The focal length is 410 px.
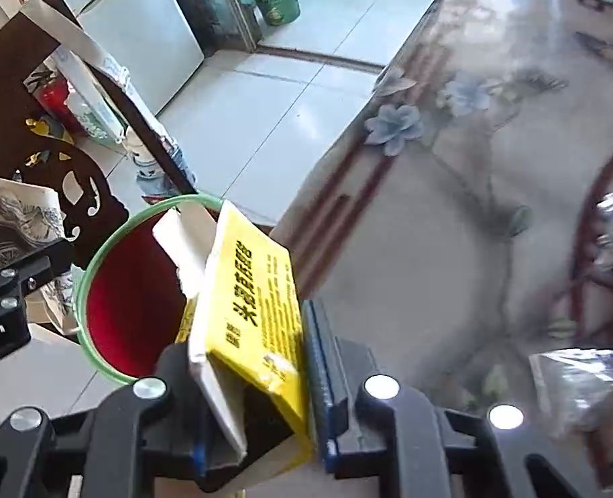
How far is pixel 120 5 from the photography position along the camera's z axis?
4.148 feet

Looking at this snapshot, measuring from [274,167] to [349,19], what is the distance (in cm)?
90.6

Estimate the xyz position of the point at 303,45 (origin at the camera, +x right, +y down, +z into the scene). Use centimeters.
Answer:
(0.0, -90.2, 168.4)

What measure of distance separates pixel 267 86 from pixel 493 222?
1.466m

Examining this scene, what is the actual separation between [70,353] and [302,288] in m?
1.252

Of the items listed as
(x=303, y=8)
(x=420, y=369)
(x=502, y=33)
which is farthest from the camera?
(x=303, y=8)

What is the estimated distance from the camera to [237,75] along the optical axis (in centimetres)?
168.0

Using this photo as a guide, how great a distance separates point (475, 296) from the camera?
0.292 metres

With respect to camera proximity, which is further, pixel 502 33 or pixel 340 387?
pixel 502 33

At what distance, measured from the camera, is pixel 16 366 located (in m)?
1.247

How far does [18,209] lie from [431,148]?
331 mm

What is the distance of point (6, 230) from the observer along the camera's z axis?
0.572 ft

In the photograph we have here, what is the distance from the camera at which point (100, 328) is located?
1.547ft

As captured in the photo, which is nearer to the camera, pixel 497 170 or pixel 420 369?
pixel 420 369

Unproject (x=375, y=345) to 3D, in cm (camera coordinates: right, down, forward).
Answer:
(5.1, 7.0, 29.4)

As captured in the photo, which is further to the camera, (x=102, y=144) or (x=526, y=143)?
(x=102, y=144)

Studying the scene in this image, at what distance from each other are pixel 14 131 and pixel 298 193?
417mm

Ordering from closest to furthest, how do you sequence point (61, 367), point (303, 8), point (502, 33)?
point (502, 33), point (61, 367), point (303, 8)

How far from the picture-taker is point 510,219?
0.311m

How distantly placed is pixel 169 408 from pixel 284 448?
2.8cm

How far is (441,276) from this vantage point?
30.6 cm

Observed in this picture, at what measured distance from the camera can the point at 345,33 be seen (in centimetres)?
165.2

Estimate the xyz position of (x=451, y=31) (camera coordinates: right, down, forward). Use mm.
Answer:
(184, -258, 431)
